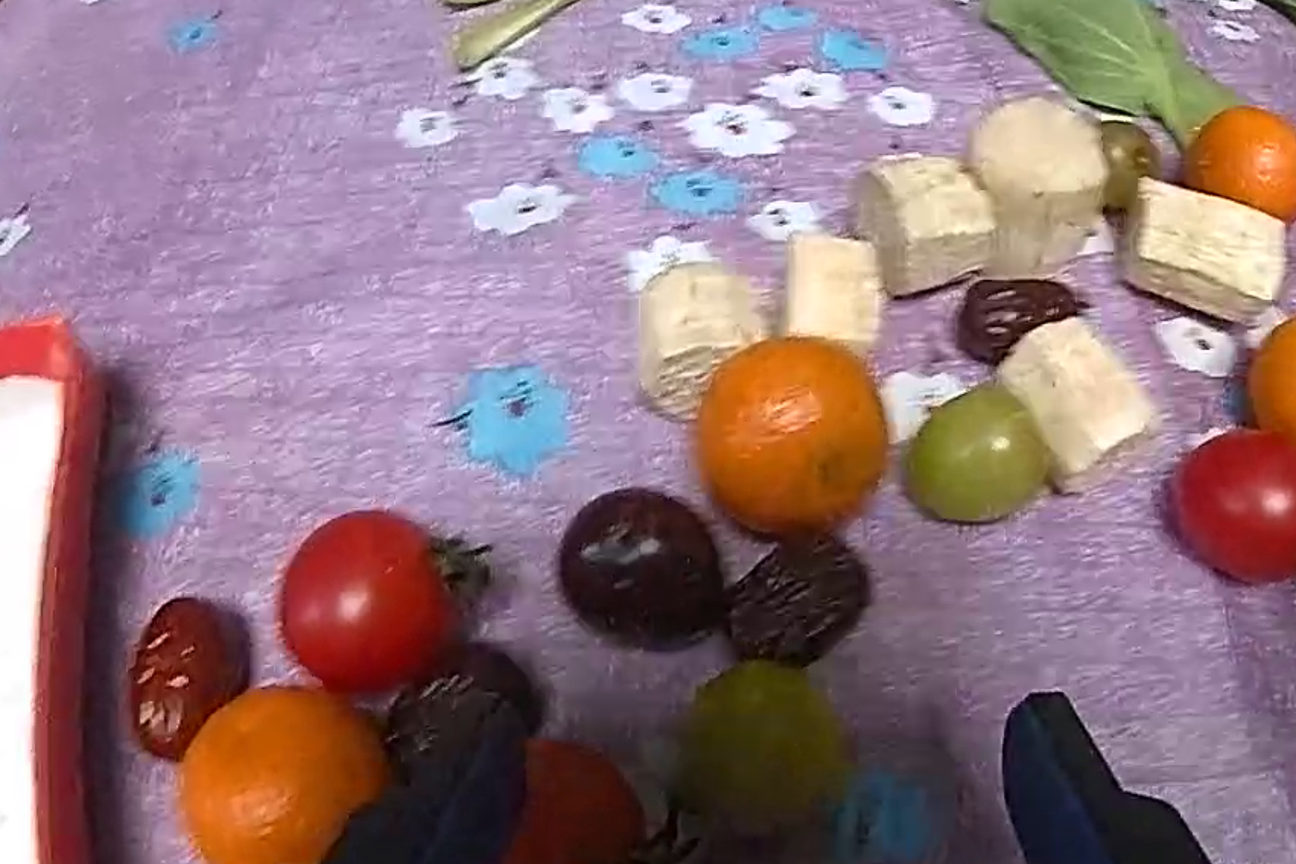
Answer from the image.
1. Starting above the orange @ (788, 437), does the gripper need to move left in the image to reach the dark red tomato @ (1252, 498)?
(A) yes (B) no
(B)
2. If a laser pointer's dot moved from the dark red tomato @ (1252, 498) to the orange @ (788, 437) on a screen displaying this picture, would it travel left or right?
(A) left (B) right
(A)
